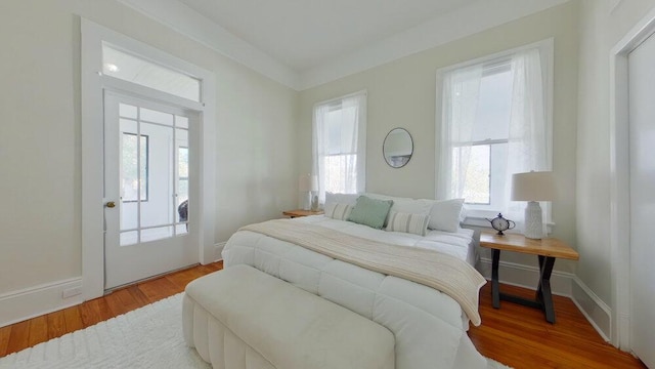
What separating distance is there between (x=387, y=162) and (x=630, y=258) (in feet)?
7.47

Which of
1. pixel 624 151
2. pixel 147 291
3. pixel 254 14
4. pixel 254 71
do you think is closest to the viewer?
pixel 624 151

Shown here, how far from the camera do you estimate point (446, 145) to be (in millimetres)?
2838

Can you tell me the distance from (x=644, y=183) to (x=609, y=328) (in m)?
1.04

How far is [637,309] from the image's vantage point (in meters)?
1.48

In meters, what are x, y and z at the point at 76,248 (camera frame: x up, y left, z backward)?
(-0.58, 2.26, -2.11)

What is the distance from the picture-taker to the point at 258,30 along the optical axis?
10.5ft

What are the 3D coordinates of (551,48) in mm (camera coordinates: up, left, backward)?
(1334, -2201, -2305)

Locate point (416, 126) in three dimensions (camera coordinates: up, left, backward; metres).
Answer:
(0.76, -1.17, -3.09)

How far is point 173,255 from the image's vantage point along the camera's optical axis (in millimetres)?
2842

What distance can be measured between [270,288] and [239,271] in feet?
1.23

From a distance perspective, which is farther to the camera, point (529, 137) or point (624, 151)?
point (529, 137)

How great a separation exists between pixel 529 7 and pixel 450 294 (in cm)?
303

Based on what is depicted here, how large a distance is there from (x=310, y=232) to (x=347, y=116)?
2307 millimetres

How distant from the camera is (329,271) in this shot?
1.47 meters

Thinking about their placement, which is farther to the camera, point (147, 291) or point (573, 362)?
point (147, 291)

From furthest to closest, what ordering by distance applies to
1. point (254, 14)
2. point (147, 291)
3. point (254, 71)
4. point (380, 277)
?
point (254, 71)
point (254, 14)
point (147, 291)
point (380, 277)

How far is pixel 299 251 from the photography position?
5.65 ft

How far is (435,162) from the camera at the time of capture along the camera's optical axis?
291 cm

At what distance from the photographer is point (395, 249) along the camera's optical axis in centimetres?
170

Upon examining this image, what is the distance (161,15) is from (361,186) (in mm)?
3188

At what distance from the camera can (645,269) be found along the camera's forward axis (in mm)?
1419

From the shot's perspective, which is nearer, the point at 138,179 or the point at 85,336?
the point at 85,336
